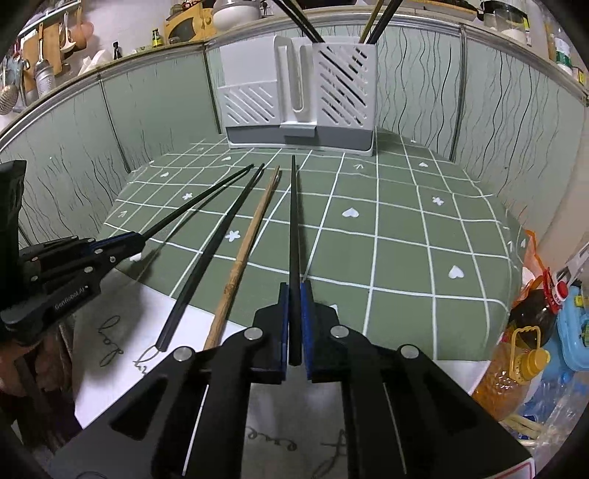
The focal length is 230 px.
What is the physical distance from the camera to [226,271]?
0.170 metres

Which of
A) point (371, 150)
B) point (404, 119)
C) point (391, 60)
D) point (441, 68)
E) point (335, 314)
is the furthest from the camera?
point (404, 119)

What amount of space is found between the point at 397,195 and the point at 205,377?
0.772 ft

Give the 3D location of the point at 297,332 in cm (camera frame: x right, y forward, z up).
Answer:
(0.3, 10.6, -4.8)

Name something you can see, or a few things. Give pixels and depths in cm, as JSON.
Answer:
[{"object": "white printed cloth", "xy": [122, 313], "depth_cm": 14.1}, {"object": "bamboo chopstick", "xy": [242, 252], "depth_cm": 17.8}]

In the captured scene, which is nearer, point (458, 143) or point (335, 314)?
point (335, 314)

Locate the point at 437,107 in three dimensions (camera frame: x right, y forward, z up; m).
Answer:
(0.379, 0.426, 0.333)

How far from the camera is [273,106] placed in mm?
290

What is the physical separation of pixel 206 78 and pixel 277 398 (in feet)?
3.400

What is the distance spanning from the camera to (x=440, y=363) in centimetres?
9.9

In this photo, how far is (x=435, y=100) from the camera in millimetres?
418

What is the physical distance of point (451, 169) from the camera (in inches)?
10.58

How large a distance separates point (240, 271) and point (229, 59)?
328 mm

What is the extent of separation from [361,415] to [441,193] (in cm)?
26.1

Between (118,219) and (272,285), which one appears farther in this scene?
(118,219)

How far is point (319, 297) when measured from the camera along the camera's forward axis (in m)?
0.149

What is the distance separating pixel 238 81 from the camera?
0.293 meters

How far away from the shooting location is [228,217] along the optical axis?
216mm
